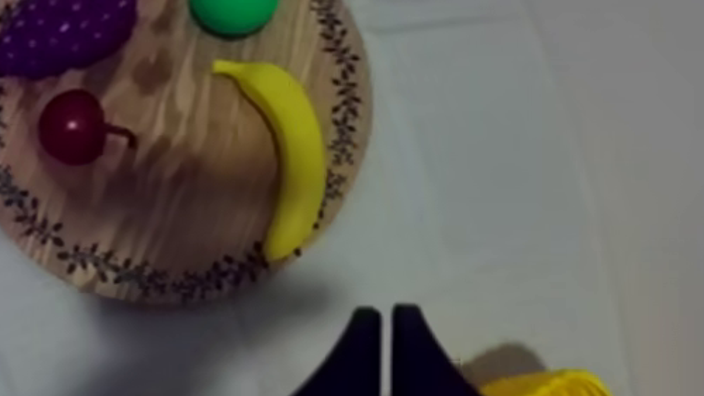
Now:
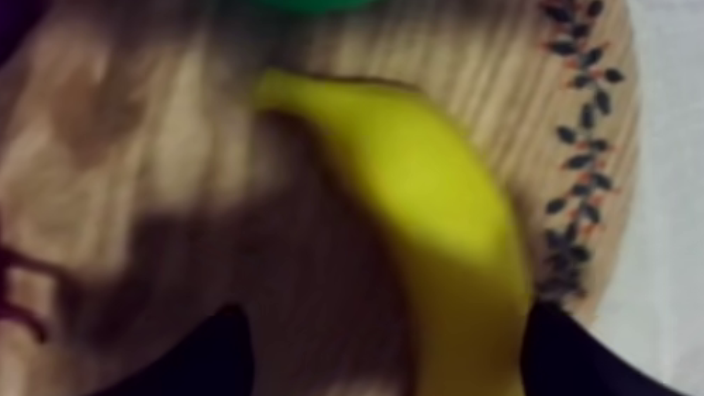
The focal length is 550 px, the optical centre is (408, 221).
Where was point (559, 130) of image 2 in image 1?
[333, 80]
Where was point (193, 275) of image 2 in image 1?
[188, 137]
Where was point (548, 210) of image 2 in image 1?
[333, 111]
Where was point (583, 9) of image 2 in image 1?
[338, 33]
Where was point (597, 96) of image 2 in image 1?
[348, 66]
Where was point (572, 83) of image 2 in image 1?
[336, 62]
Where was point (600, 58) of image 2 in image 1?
[348, 51]
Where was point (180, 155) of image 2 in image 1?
[185, 90]
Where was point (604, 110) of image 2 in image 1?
[352, 71]
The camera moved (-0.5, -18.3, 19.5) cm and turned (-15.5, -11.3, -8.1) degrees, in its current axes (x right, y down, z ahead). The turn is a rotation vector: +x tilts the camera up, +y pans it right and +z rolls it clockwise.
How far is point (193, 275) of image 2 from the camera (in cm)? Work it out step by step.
Match in image 1: (188, 137)
Lens distortion: too large to triangulate
Depth by eye ≈ 14.6 cm
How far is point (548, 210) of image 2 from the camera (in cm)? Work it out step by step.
Match in image 1: (333, 111)
Lens distortion: small
With the camera's turn undone = (333, 111) rotated by (15.5, 11.3, 8.1) degrees = (469, -59)
Parallax in y = -59 - 210 = -269 px
Pixels from centre = -59 - 221 = -280 px
Depth = (focal length * move down - pixels from centre * move ahead) / parallax = (550 * (-18.3) - (-280) * 19.5) / (-269) = (-10065 - (-5460)) / (-269) = -4605 / (-269) = 17.1 cm
